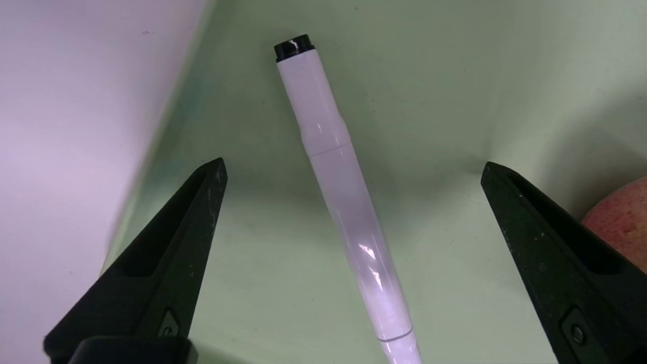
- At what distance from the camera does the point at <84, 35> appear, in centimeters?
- 11.7 centimeters from the camera.
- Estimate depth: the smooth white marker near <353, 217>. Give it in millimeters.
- Close to 125 millimeters.
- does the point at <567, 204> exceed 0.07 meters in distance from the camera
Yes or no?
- yes
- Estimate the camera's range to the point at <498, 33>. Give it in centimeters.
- Estimated at 11.5 centimeters.
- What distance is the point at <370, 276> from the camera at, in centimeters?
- 13.0 centimeters, roughly.
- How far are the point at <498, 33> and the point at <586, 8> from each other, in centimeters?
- That's roughly 2.9 centimeters.
